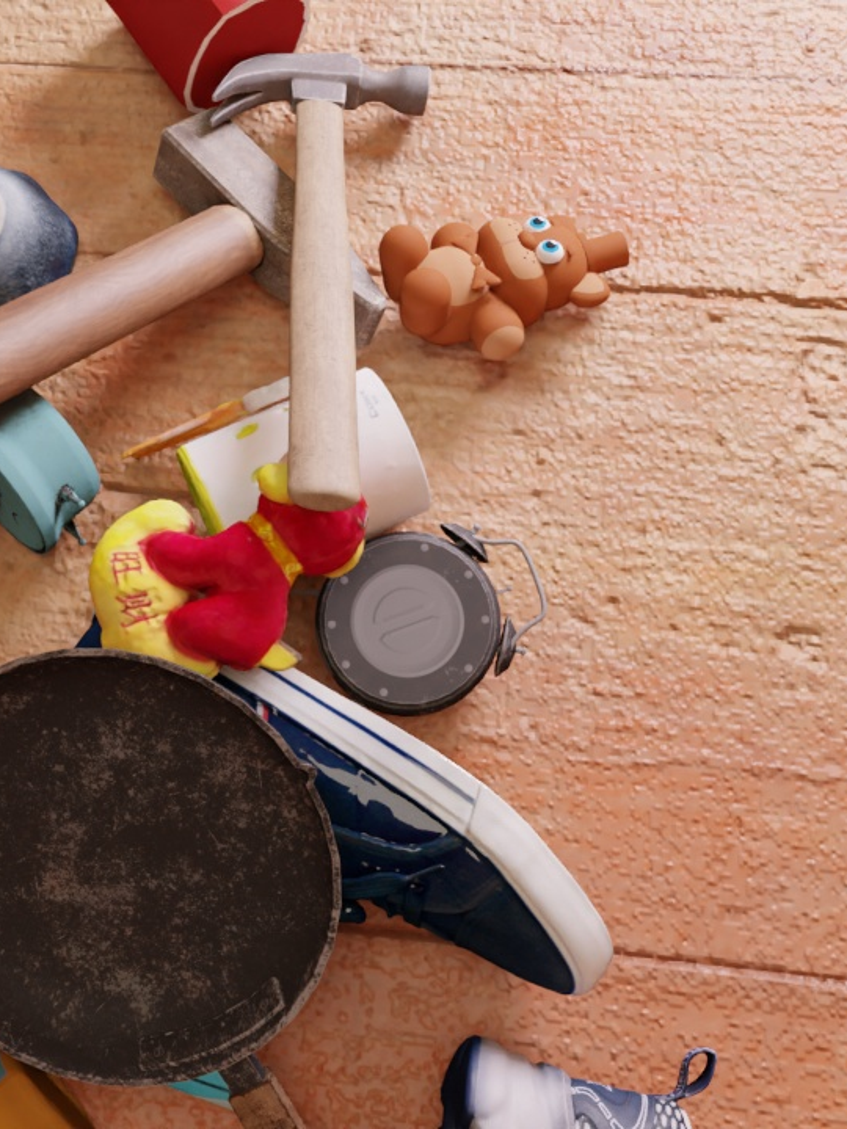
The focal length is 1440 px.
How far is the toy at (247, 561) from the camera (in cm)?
65.0
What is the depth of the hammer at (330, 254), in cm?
71.2
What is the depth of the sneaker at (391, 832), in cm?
66.9
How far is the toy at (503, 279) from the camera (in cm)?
75.6
